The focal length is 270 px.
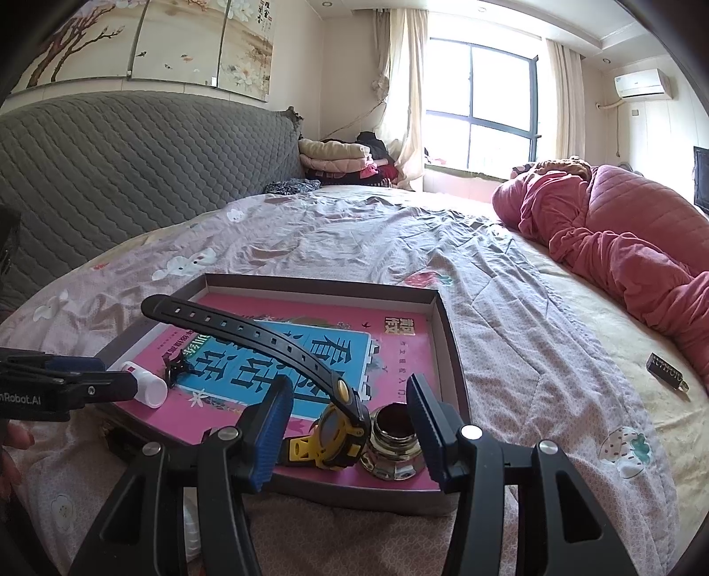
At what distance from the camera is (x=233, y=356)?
0.750ft

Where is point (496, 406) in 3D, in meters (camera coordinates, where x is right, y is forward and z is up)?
(0.116, 0.186, -0.077)

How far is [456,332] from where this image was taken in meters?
0.276

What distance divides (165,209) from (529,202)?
4.028 ft

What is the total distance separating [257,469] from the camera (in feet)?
0.216

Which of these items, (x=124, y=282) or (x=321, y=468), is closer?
(x=321, y=468)

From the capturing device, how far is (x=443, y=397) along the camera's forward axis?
0.189m

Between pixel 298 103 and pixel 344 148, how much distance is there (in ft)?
2.821

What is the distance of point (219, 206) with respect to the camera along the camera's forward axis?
1024 millimetres

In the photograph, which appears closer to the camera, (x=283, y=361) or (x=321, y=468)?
(x=283, y=361)

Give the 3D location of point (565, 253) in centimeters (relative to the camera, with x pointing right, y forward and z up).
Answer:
(55.6, 53.6, 14.9)

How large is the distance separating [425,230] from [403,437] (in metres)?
0.606

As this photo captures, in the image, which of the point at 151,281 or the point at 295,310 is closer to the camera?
the point at 295,310

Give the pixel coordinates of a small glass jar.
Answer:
[394,445]

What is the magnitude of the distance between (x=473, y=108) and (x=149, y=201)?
11.667ft

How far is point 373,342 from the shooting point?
0.256m

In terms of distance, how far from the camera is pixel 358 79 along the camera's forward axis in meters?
2.059

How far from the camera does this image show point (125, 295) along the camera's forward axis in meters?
0.317
